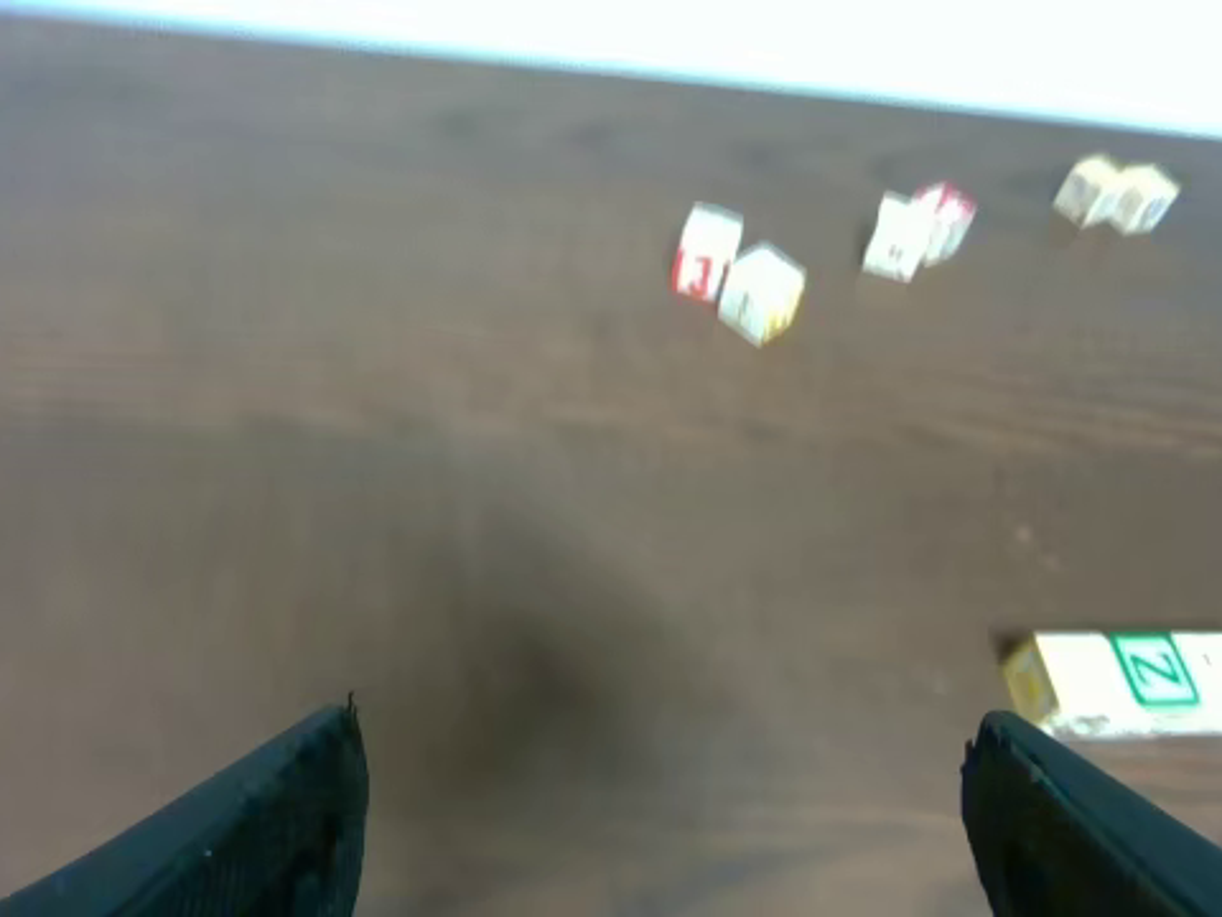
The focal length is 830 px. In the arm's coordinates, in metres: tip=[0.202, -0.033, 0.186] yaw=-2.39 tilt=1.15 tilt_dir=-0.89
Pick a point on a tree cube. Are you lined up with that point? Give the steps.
Tree cube: pixel (759, 296)
Spot straight below the gripper: below the image
Error right in the image ≈ 0.076 m
Error up in the image ≈ 0.296 m
Image right, in the arm's axes = (cos(yaw), sin(yaw)) = (cos(-2.39), sin(-2.39)) = (-0.731, -0.683)
Image up, in the arm's axes = (-sin(yaw), cos(yaw)) = (0.683, -0.731)
Move = error right × image right + error up × image up = 0.076 × (-0.731, -0.683) + 0.296 × (0.683, -0.731) = (0.147, -0.268) m
New position = tip + move = (0.202, -0.033) + (0.147, -0.268) = (0.349, -0.301) m
Length of the move = √(0.147² + (-0.268)²) = 0.306 m
Lined up (within 0.02 m)? 0.306 ≥ 0.02, so no
